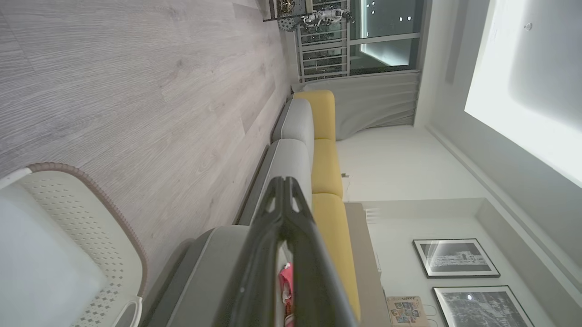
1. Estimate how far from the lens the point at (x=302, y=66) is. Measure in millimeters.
It's 3906 millimeters away.
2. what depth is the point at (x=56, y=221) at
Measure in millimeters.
Depth: 339 millimeters.
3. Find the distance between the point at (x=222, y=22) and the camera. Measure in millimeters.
Looks like 1166 millimeters.
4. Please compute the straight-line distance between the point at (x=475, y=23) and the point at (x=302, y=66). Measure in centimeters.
Straight line: 248.2 centimeters.
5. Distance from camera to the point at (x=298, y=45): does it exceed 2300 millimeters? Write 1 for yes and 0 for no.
1
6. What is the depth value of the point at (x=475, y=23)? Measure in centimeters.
I'd estimate 273.7 centimeters.
